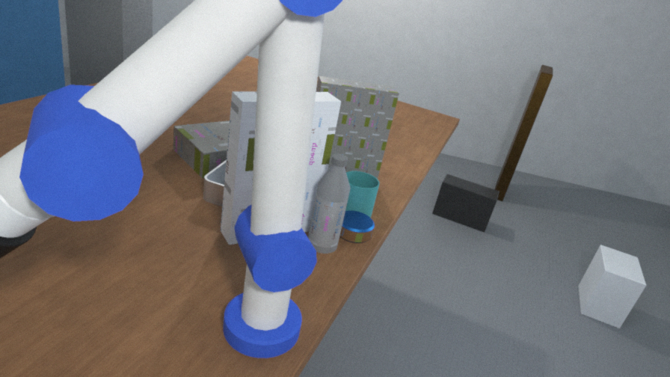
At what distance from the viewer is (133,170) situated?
41.7cm

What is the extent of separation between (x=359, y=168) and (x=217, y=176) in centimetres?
34.1

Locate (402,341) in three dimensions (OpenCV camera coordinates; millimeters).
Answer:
(256, 579, 1802)

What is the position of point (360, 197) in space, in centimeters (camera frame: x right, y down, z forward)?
(5.8, 2.1, 107.9)

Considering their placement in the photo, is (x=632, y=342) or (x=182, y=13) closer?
(x=182, y=13)

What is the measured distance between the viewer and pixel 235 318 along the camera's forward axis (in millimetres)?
725

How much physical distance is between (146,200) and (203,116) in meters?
0.535

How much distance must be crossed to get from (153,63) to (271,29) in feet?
0.408

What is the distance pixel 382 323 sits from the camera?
1.868 m

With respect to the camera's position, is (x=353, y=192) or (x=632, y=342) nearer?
(x=353, y=192)

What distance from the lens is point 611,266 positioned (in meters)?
2.072

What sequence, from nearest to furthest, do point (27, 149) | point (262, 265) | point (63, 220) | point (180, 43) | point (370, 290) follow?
point (27, 149) → point (180, 43) → point (262, 265) → point (63, 220) → point (370, 290)

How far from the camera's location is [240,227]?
2.237 ft

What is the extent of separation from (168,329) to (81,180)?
39.5 cm

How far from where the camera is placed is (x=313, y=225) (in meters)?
0.957

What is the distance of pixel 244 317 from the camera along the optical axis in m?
0.722

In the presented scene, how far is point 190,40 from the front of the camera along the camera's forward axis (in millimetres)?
436
